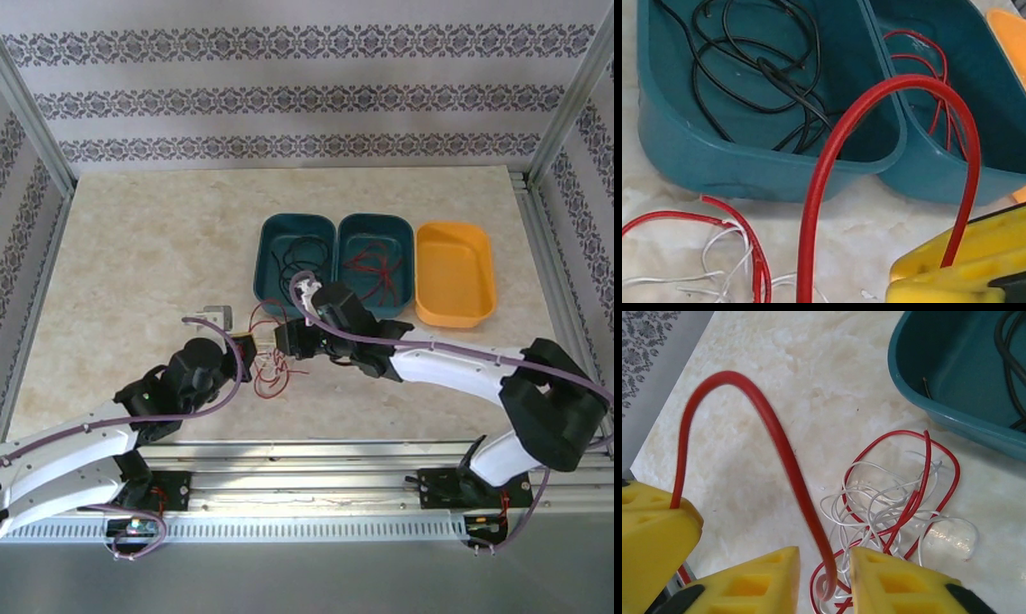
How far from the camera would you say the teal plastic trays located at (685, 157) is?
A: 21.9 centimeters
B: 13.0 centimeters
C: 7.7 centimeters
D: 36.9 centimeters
A

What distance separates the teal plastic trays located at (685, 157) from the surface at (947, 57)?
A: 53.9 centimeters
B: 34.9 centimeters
B

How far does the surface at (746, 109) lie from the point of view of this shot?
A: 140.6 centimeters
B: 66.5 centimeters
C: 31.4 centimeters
C

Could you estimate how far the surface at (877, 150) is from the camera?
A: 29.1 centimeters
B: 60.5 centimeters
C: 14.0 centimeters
A

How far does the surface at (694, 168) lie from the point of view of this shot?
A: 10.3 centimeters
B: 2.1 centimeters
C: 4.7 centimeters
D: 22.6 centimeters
D

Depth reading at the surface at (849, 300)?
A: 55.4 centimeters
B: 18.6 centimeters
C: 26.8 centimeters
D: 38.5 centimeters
C

